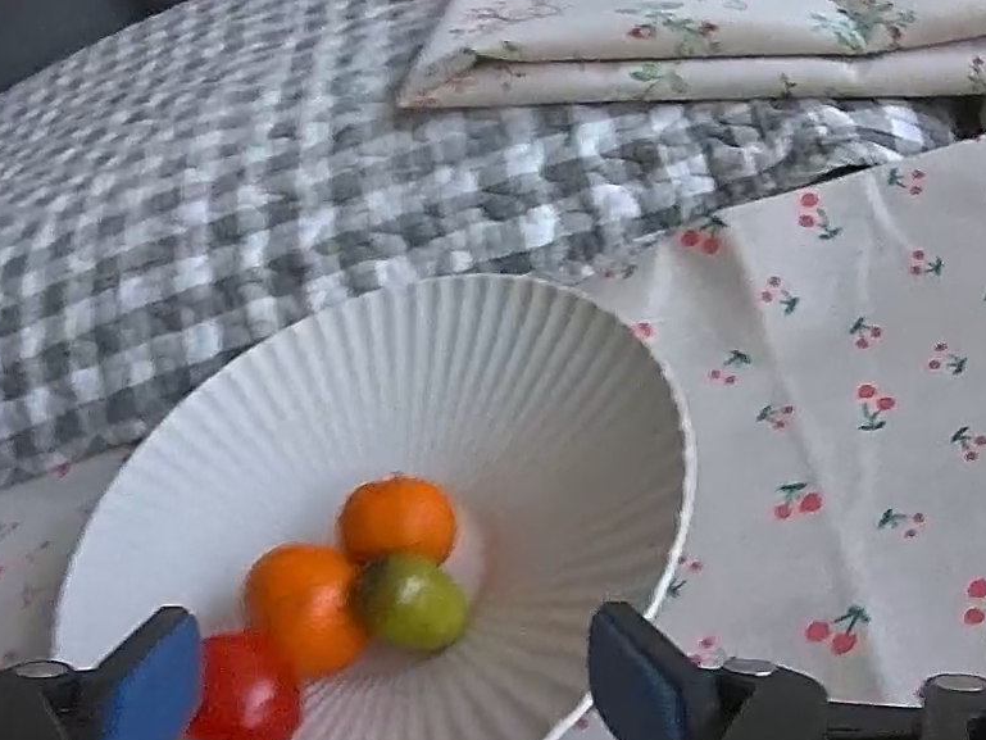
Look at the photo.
Of the two, the white ribbed bowl and the green lime, the farther is the white ribbed bowl.
The span of the green lime from edge to edge is three centimetres.
